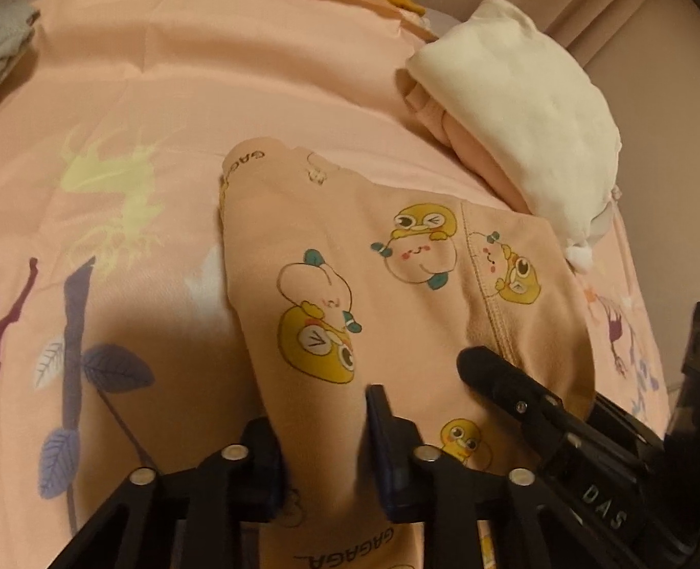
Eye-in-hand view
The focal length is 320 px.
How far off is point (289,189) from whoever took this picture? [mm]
The camera is 134 mm from point (289,189).
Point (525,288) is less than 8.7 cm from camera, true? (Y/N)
N
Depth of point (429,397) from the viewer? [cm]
12.7 cm from the camera.
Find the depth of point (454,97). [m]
The depth is 0.226 m.
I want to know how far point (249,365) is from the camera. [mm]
116 mm, roughly.
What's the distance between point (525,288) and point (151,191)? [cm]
They're about 19.4 cm apart.
